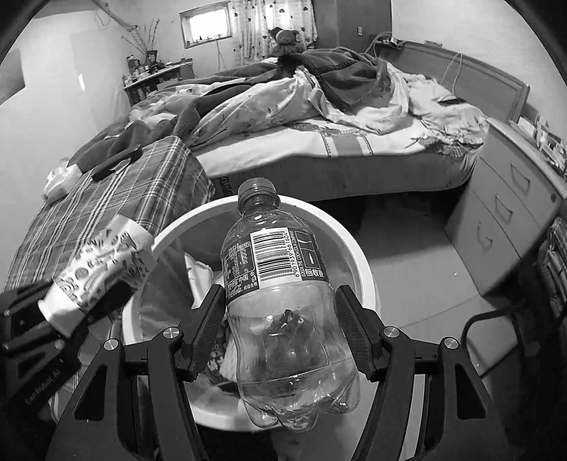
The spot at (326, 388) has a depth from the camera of 8 centimeters.
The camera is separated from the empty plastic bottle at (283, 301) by 10 centimeters.
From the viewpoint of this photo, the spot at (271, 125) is 65 centimeters away.
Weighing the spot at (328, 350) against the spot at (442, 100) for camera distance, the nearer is the spot at (328, 350).
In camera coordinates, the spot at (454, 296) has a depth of 60 centimeters.
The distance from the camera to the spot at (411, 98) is 73 centimeters.
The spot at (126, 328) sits 16 centimeters from the camera.
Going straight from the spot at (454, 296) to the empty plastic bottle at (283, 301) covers 86 centimeters.
